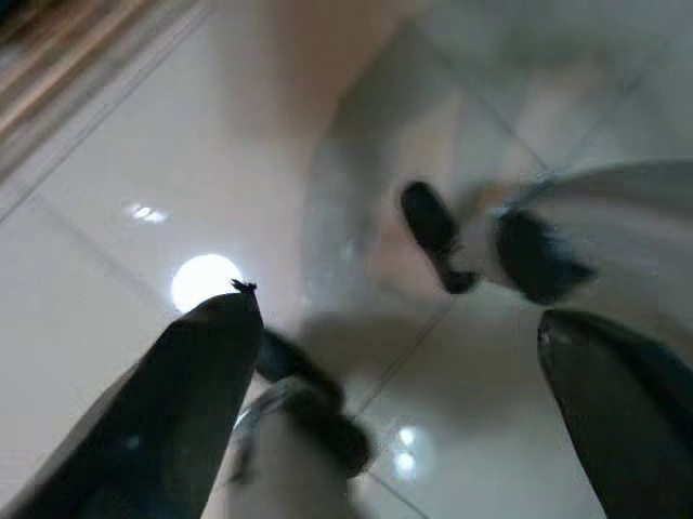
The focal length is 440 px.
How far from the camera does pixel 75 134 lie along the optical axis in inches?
22.78

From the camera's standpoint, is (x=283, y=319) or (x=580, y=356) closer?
(x=580, y=356)

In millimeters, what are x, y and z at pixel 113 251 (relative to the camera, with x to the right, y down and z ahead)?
(-331, -11, 608)

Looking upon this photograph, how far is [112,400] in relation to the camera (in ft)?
0.208

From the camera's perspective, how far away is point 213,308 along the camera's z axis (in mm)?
86

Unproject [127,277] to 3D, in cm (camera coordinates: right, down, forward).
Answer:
(-31.4, 2.5, 61.3)

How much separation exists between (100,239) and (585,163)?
0.792 m

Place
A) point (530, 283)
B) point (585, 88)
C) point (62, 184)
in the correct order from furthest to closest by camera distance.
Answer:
1. point (585, 88)
2. point (62, 184)
3. point (530, 283)

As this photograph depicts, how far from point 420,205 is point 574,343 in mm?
529

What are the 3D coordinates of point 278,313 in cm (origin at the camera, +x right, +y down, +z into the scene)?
(-10.6, 7.9, 64.5)

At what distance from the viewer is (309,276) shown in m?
0.650

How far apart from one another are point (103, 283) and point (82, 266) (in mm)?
36

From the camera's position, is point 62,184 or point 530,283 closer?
point 530,283

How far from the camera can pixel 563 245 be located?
0.316 meters

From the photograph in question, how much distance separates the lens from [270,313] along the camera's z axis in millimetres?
642

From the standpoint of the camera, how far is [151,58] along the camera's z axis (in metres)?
0.588

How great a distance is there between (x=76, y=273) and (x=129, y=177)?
0.151m

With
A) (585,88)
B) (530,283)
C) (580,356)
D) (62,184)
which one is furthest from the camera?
(585,88)

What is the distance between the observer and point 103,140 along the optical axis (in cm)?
58.8

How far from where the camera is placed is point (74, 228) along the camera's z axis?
59.5cm

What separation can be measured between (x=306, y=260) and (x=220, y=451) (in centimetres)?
56.5

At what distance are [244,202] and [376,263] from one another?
8.44 inches

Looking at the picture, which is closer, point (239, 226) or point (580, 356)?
point (580, 356)
